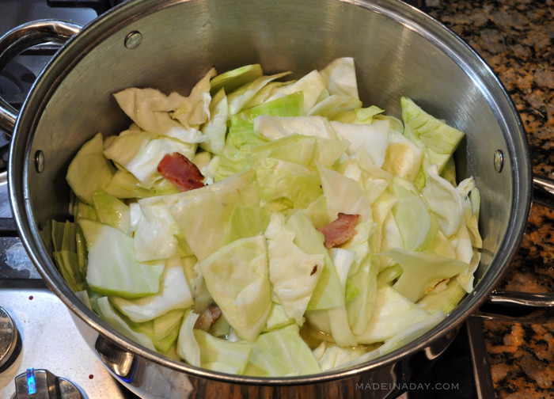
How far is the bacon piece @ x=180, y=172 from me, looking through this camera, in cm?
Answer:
The distance from the camera to the bacon piece @ x=180, y=172 is 48.6 cm.
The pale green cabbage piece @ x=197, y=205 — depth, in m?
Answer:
The depth of the pale green cabbage piece @ x=197, y=205 is 0.443 m.
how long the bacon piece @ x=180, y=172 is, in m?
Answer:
Along its longest axis, the bacon piece @ x=180, y=172 measures 0.030 m.
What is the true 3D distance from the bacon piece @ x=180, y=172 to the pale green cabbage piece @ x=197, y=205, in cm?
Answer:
Measured in 3D, the distance from the bacon piece @ x=180, y=172 to the pale green cabbage piece @ x=197, y=205 is 4.9 cm.
